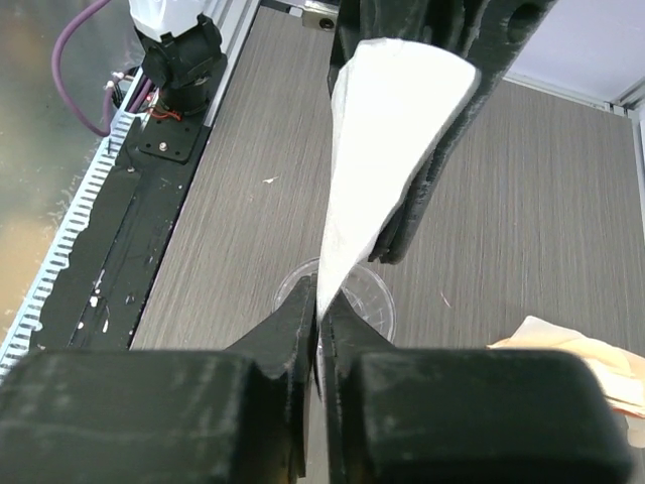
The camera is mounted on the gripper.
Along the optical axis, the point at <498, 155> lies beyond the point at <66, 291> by 179 mm.
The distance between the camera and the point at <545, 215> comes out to 615 mm.
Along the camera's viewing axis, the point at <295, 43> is 649 mm out.
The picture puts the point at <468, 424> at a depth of 31 mm.
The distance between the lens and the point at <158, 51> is 437 mm.
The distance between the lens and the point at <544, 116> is 686 mm.
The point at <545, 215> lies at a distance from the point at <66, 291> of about 676 mm.
